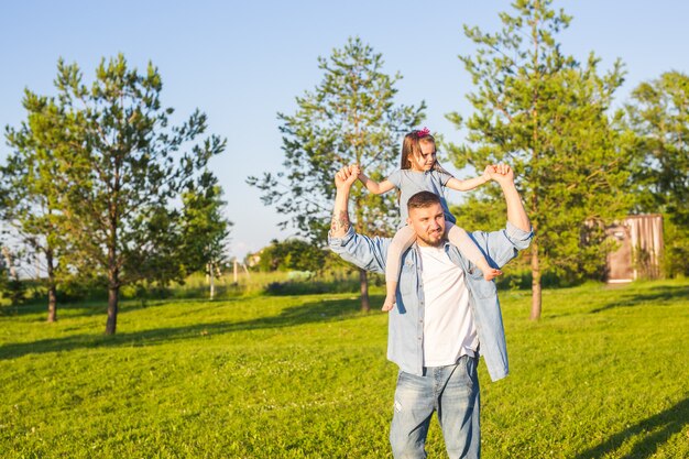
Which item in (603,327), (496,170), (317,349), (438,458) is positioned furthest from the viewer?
(603,327)

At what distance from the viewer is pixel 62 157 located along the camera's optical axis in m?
21.1

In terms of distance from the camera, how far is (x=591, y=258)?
2152 centimetres

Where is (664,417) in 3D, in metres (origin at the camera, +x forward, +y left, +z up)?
(9.25, -3.68, -2.17)

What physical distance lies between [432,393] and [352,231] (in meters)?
1.11

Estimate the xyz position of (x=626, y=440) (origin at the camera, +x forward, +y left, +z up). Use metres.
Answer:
(8.21, -2.89, -2.16)

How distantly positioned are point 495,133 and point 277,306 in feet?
43.0

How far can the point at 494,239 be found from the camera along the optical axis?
196 inches

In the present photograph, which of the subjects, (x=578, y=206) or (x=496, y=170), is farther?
(x=578, y=206)

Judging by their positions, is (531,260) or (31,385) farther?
(531,260)

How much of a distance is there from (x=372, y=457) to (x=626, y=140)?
14319 millimetres

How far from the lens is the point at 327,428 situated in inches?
356

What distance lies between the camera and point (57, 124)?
21281 mm

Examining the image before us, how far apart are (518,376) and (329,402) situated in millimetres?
3288

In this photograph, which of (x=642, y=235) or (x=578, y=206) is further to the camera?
(x=642, y=235)

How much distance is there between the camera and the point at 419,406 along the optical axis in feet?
16.1

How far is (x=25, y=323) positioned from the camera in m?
28.0

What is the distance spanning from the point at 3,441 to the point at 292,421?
133 inches

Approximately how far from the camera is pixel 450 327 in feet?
16.3

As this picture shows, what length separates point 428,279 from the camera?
5035 millimetres

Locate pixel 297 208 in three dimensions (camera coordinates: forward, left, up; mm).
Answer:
(27844, 1622, 725)

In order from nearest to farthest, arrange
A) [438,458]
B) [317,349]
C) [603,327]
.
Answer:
[438,458] → [317,349] → [603,327]

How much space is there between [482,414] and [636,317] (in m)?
13.4
